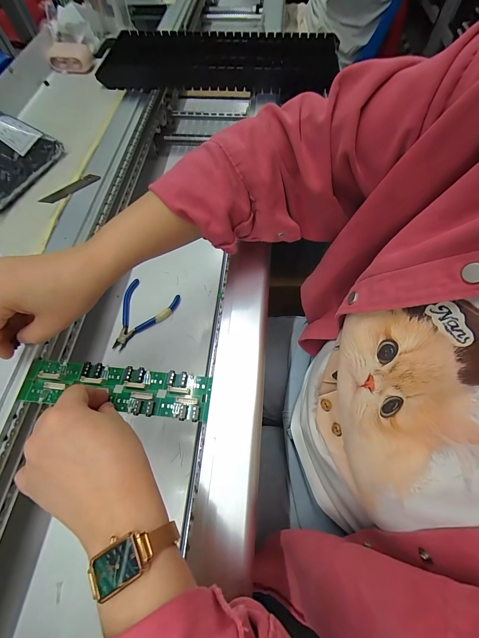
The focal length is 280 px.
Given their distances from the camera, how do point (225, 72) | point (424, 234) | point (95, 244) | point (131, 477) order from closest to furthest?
1. point (131, 477)
2. point (424, 234)
3. point (95, 244)
4. point (225, 72)

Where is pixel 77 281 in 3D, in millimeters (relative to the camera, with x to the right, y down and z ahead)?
(-123, -29, 215)

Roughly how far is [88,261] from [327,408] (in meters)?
0.253

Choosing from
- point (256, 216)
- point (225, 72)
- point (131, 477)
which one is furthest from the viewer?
point (225, 72)

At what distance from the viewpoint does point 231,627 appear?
13.9 centimetres

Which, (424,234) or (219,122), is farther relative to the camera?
(219,122)

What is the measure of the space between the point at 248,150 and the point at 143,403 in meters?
0.244

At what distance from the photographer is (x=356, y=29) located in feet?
3.090

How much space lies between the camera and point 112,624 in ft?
0.448

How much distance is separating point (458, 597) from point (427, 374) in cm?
11.3

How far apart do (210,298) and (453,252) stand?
0.319m

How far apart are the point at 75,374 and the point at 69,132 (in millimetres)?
446

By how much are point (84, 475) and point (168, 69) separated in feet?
1.924

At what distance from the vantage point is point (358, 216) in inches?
9.90

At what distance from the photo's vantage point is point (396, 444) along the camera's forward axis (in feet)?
0.619

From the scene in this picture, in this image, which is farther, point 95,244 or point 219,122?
point 219,122

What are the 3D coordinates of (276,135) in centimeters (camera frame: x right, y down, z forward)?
(3.2, -16.0, 24.6)

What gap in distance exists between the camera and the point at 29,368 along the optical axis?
28.4cm

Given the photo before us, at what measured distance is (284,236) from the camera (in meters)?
0.299

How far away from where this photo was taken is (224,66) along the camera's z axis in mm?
465

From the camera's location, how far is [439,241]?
0.188m

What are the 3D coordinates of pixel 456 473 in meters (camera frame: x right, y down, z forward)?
(0.123, 0.088, 0.160)

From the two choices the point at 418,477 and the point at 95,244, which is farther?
the point at 95,244
